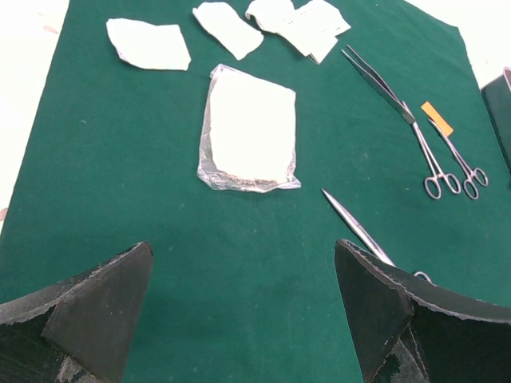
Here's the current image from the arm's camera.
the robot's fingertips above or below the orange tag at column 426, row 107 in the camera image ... Below.
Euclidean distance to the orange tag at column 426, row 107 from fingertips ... 41.5 centimeters.
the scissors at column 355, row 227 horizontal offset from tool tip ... Right: 10.2 centimeters.
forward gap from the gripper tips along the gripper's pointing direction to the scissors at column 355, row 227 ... 9.8 centimeters.
